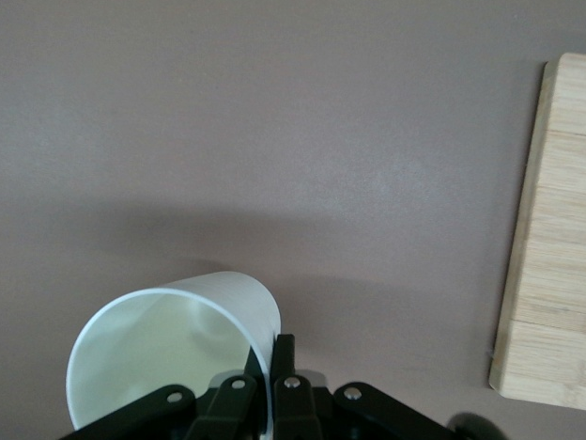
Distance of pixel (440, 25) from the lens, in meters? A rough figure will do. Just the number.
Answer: 0.25
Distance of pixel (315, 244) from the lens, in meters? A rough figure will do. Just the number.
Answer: 0.26
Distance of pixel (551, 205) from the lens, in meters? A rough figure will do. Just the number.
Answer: 0.24
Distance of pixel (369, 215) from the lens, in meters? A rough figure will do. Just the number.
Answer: 0.26
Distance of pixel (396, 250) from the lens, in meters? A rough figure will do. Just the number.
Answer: 0.26
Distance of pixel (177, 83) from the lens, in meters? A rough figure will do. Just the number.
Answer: 0.25
